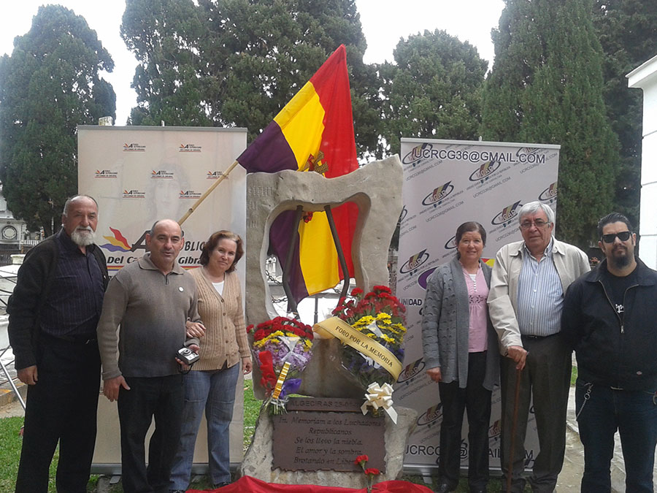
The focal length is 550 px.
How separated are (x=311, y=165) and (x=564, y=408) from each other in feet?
7.91

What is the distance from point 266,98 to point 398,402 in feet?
49.8

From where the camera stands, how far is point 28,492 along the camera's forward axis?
2.96 metres

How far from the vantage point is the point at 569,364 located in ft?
11.1

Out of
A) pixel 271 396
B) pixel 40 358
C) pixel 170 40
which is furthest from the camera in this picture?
pixel 170 40

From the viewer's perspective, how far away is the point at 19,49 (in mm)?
19141

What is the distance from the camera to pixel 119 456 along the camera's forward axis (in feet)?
13.0

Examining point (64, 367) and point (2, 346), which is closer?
point (64, 367)

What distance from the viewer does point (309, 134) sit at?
4.11 metres

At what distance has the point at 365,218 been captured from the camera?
387 centimetres

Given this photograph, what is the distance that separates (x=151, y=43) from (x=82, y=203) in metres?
17.2

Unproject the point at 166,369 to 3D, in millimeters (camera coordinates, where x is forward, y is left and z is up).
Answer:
(2924, 856, -649)

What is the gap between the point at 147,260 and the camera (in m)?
2.98

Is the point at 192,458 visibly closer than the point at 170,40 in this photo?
Yes

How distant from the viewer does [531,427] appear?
13.1 feet

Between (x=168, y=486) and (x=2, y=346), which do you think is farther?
(x=2, y=346)

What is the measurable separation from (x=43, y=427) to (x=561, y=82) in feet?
49.1

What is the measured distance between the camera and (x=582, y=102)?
14.3 m

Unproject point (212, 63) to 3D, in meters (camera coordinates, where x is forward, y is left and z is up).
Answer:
(18.89, 3.96, 6.24)

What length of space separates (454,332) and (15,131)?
1970 cm

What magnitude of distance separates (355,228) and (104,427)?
2298 millimetres

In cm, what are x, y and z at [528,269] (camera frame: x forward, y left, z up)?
(342, -123, -14)

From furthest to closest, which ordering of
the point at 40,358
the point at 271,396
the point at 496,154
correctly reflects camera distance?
the point at 496,154
the point at 271,396
the point at 40,358
